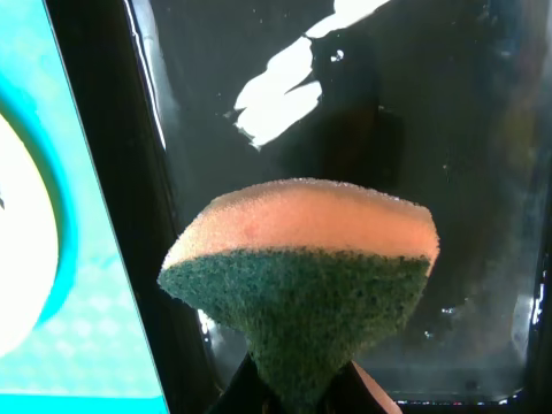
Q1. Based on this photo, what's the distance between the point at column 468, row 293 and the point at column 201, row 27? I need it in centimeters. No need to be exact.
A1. roughly 17 centimeters

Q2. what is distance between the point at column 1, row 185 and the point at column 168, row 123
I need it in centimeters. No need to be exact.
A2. roughly 10 centimeters

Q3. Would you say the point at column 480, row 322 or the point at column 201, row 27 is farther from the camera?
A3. the point at column 480, row 322

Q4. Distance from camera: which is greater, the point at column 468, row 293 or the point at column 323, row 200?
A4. the point at column 468, row 293

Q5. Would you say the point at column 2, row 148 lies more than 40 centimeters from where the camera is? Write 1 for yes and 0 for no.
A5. 0

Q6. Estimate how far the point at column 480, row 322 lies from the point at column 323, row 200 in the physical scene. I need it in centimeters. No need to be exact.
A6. roughly 15 centimeters

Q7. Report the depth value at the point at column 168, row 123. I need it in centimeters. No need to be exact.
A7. roughly 17 centimeters

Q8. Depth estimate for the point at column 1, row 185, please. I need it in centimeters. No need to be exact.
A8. roughly 19 centimeters

